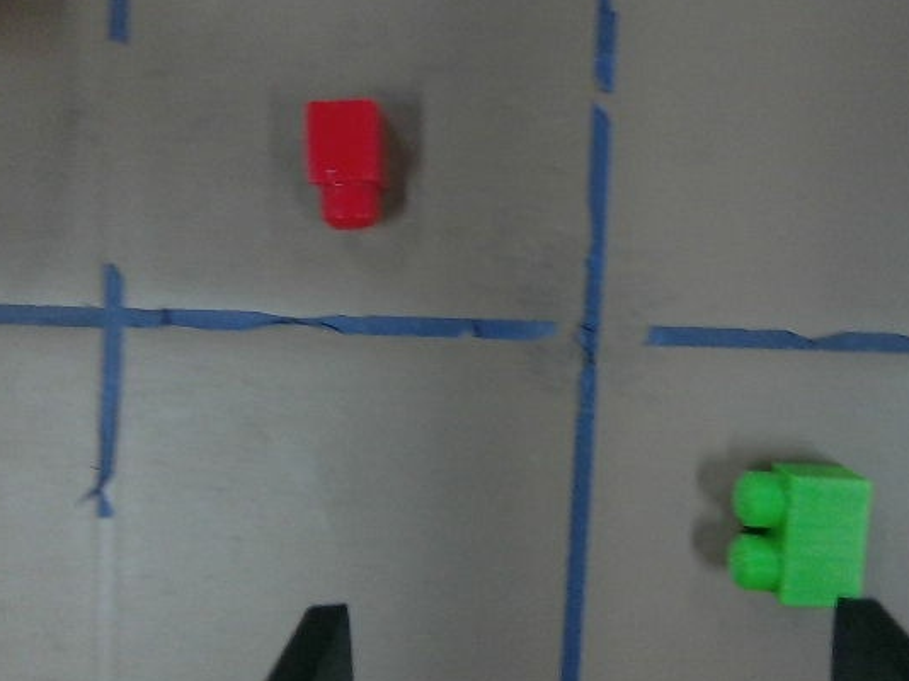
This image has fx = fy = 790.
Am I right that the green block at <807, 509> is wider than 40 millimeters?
yep
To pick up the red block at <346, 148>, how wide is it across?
34 millimeters
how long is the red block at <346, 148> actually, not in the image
58 millimeters
